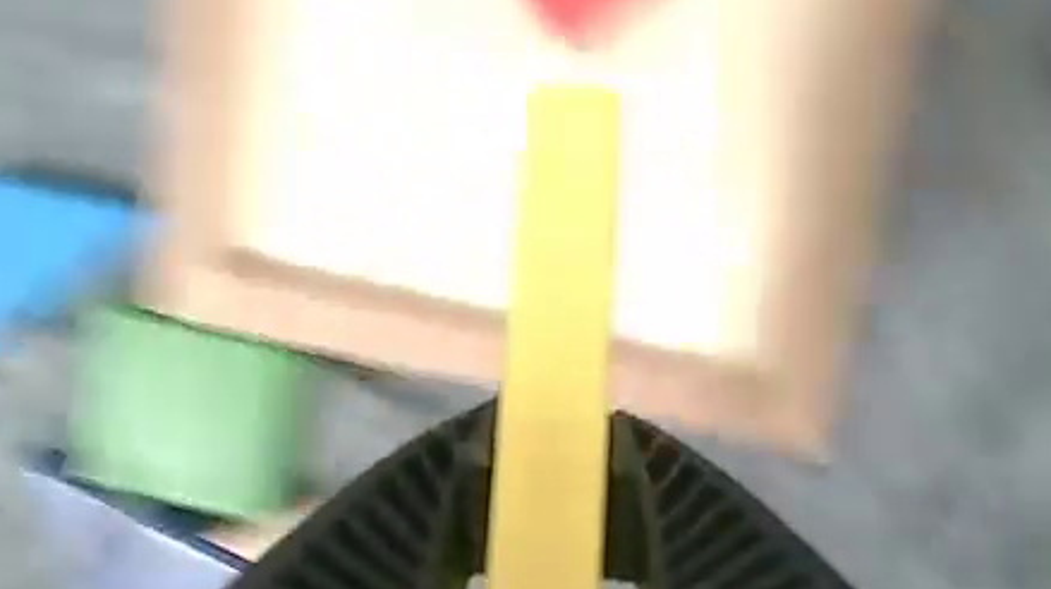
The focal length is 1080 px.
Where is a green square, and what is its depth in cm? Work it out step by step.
Location: (190, 415)
Edge pixels: (80, 389), (301, 440)
Size in the image = √((301 - 80)² + (440 - 389)²) = 227 px
Physical size ≈ 4.3 cm
Depth = focal length · physical size / size in the image = 1080 · 4.3 / 227 = 20.5 cm
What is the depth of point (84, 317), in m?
0.207
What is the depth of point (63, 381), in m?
0.210
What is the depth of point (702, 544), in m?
0.104
